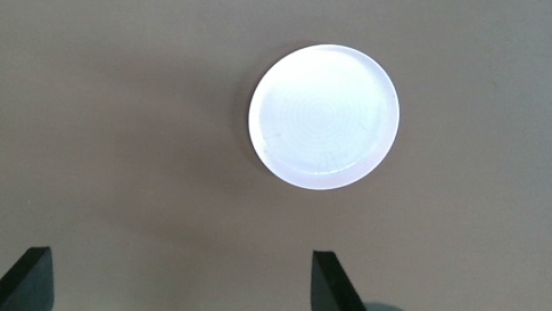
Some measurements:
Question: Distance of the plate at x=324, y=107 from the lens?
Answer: around 55.7 centimetres

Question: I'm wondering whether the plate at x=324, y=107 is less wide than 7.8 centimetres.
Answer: no

